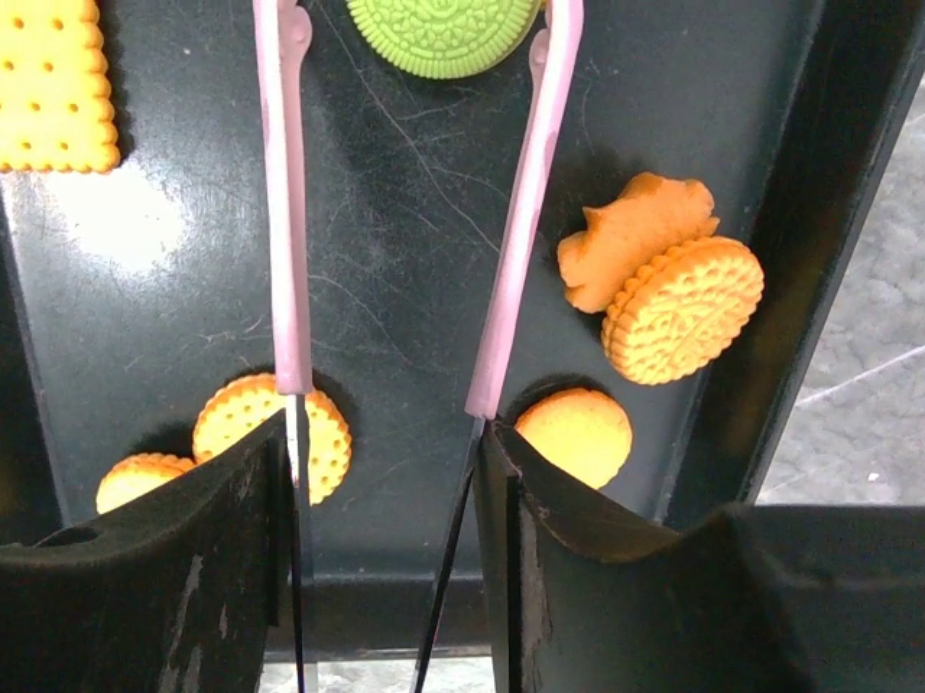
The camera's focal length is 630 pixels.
gripper approach offset of the orange cookie at column 681, row 309 ... 3.6 cm
the black tray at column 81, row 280 lateral side vs the fingertips ... left
the orange cookie at column 681, row 309 offset left or right of the jaws ... right: 7.8 cm
